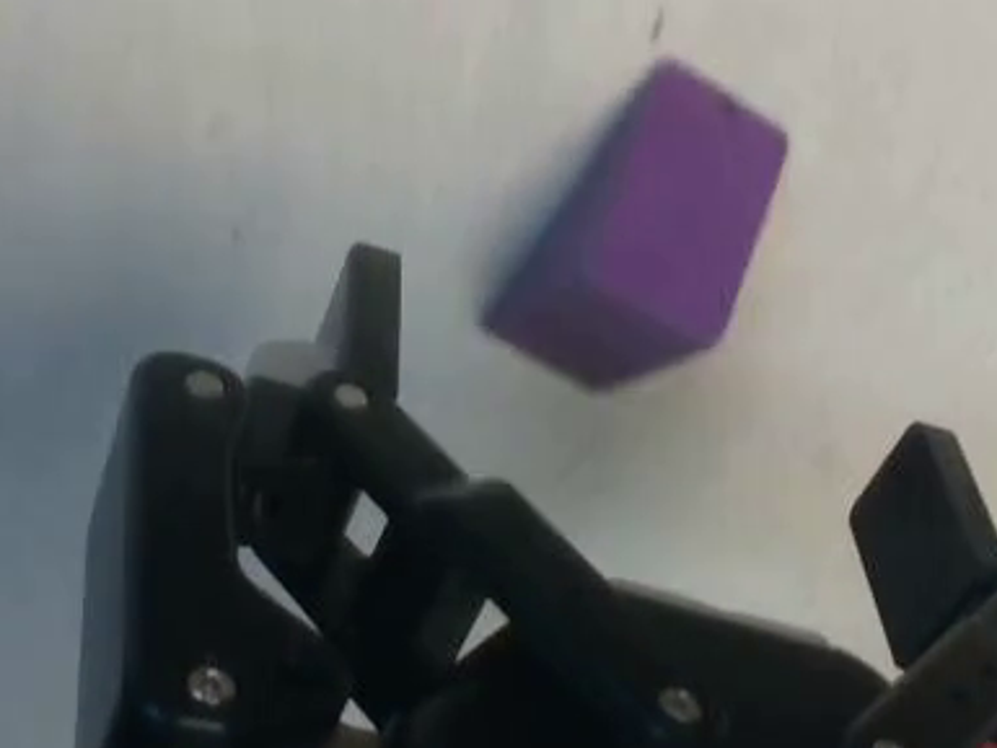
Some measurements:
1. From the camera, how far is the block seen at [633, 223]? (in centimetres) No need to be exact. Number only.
26
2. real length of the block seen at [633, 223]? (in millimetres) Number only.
57
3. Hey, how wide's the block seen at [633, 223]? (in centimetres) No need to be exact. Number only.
4
